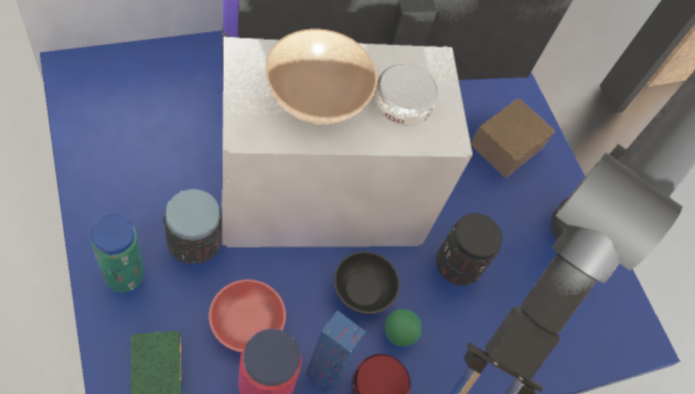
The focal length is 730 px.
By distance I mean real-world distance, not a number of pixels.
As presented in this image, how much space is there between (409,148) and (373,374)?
34.3cm

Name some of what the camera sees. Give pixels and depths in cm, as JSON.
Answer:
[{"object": "jar", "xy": [117, 253], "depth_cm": 99.2}, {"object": "bowl", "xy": [320, 76], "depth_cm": 100.7}, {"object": "sponge", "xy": [156, 371], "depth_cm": 102.5}, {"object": "box", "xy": [512, 137], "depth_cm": 129.6}]

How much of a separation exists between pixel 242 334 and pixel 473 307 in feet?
1.24

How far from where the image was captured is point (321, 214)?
1099 mm

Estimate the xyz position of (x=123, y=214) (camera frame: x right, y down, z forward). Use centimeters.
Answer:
(-36.2, 2.8, 117.2)

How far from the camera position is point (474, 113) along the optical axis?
54.57 inches

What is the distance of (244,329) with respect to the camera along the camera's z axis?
43.54 inches

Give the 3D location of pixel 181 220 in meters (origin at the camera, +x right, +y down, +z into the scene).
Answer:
(-0.245, 0.034, 1.074)

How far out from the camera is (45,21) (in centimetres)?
124.3

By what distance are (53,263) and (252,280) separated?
1056 mm

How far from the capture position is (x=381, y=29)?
1166mm

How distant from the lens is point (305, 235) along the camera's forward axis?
1.16 meters

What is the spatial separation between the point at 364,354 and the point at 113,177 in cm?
50.4

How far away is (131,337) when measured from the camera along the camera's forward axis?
3.423ft

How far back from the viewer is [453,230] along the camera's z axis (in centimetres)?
113.7
